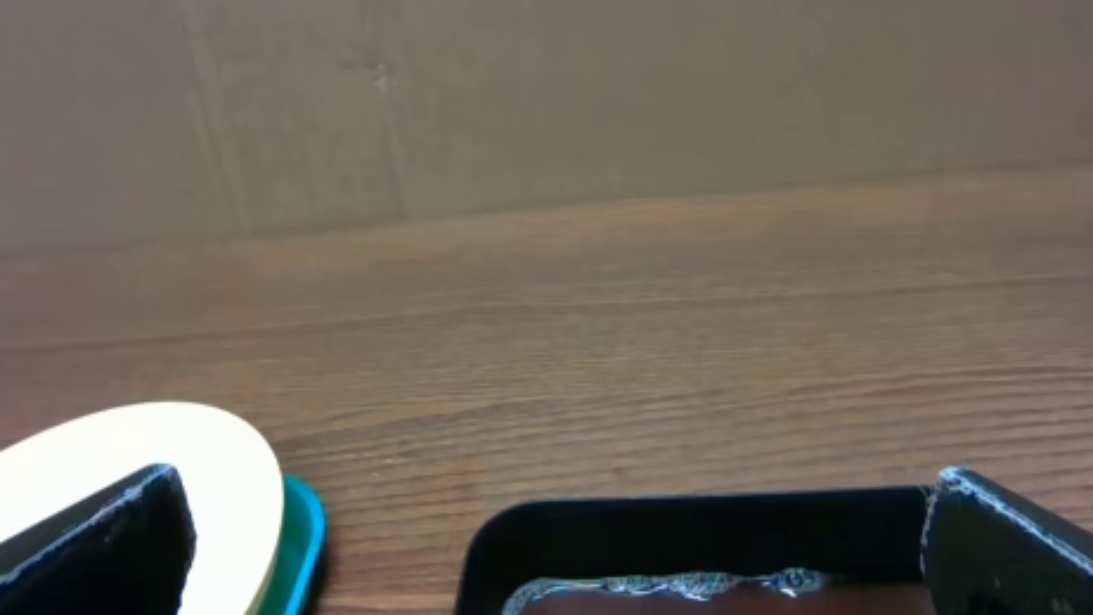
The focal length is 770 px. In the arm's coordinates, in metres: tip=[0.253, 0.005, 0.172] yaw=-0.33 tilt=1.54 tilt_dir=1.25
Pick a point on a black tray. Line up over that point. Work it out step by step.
Black tray: at (703, 528)
Where the gripper would land: below the image
Gap right in the image ≈ 0.036 m
Gap up in the image ≈ 0.131 m
Image right, in the arm's axes = (cos(yaw), sin(yaw)) = (cos(-0.33), sin(-0.33)) = (0.946, -0.324)
Image up, in the arm's axes = (-sin(yaw), cos(yaw)) = (0.324, 0.946)
Move = gap right × image right + gap up × image up = 0.036 × (0.946, -0.324) + 0.131 × (0.324, 0.946) = (0.076, 0.112) m
New position = tip + move = (0.253, 0.005) + (0.076, 0.112) = (0.329, 0.117) m
Length of the move = √(0.076² + 0.112²) = 0.135 m
Lined up before moving (within 0.02 m)? 0.135 ≥ 0.02, so no
